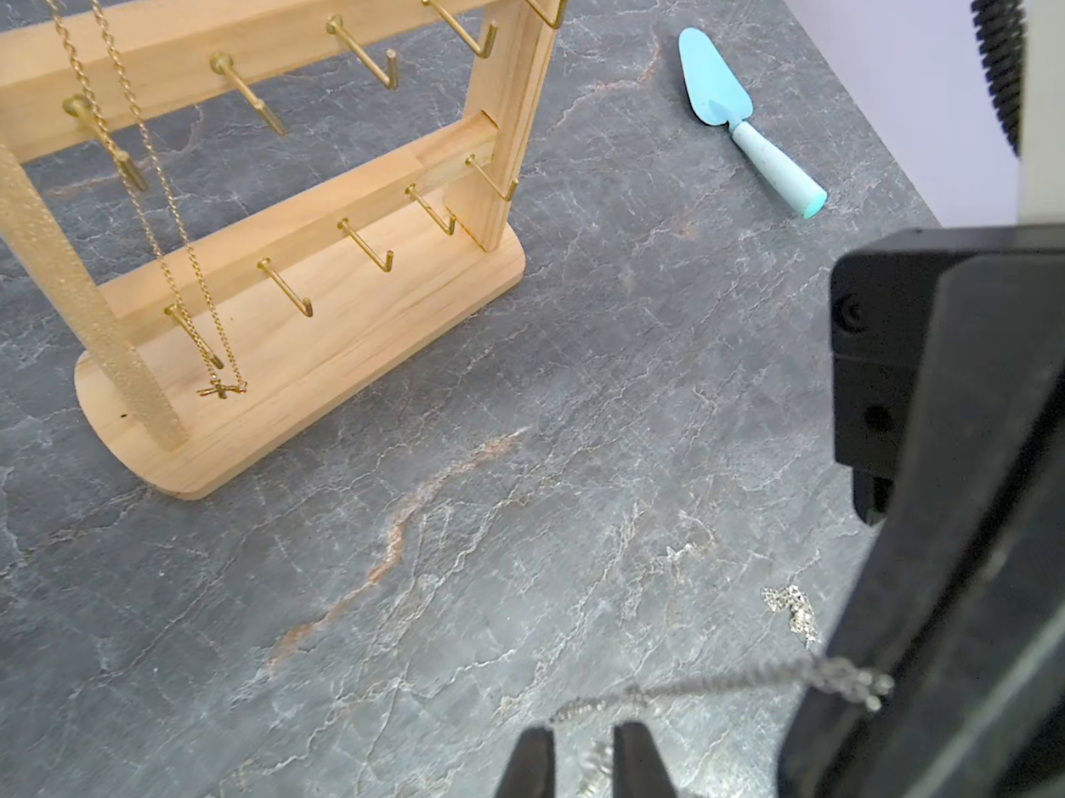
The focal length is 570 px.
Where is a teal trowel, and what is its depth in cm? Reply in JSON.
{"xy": [722, 102], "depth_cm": 52.6}
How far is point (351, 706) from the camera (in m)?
0.271
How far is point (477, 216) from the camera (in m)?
0.359
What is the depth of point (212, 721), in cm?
25.3
